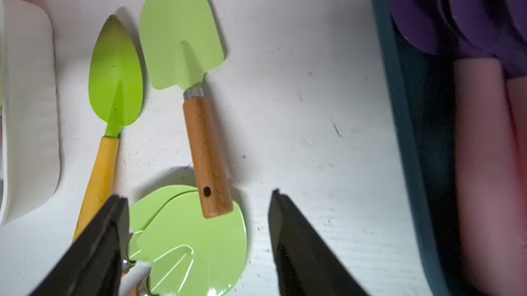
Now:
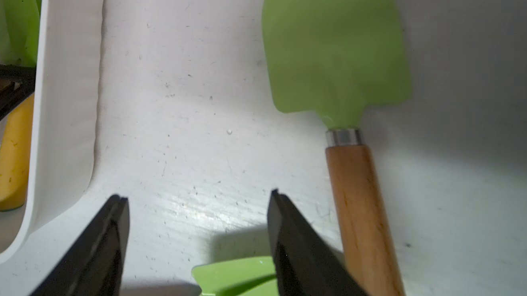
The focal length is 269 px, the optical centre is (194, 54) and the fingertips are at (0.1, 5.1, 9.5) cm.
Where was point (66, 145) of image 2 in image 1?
[31, 148]
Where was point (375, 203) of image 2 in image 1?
[204, 129]
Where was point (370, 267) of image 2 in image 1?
[200, 168]
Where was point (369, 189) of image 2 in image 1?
[200, 121]
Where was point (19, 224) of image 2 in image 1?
[0, 206]
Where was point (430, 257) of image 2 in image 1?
[255, 160]
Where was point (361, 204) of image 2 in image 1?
[195, 131]
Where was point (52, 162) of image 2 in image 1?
[20, 161]
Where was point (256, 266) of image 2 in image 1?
[160, 196]
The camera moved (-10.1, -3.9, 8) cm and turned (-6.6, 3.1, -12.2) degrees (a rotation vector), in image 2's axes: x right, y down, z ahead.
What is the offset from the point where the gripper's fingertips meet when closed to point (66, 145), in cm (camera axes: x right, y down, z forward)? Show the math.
In image 1: (31, 148)
Lens distortion: small
Corrected for the turn = (31, 148) rotated by (6.6, -3.1, 12.2) degrees = (2, 79)
Disparity in y = 79 - 145 = -66 px
Pixels from centre = 79 - 54 = 25 px
Depth = (focal length * move down - pixels from centre * move ahead) / disparity = (269 * (-3.9) - 25 * 8) / (-66) = (-1049.1 - 200) / (-66) = -1249.1 / (-66) = 18.9 cm
Right of the camera: about -9.0 cm
Down from the camera: about 5.9 cm
From the fingertips = (right, down, depth) - fingertips = (-9.0, 5.9, 18.9) - (0.1, 5.1, 9.5) = (-9.1, 0.8, 9.4) cm
Would the fingertips close on that exact spot? no
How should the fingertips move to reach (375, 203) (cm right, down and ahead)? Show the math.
In image 1: (204, 129)
Lens distortion: small
Corrected for the turn = (204, 129) rotated by (6.6, -3.1, 12.2) degrees = (177, 96)
Disparity in x = 177 - 375 = -198 px
Pixels from centre = 177 - 194 = -17 px
Depth = (focal length * move right - pixels from centre * move ahead) / disparity = (269 * (-10.1) - (-17) * 8) / (-198) = (-2716.9 - (-136)) / (-198) = -2580.9 / (-198) = 13.0 cm
Right of the camera: about 8.8 cm
Down from the camera: about 6.7 cm
From the fingertips = (right, down, depth) - fingertips = (8.8, 6.7, 13.0) - (0.1, 5.1, 9.5) = (8.7, 1.6, 3.5) cm
Would the fingertips close on that exact spot? no
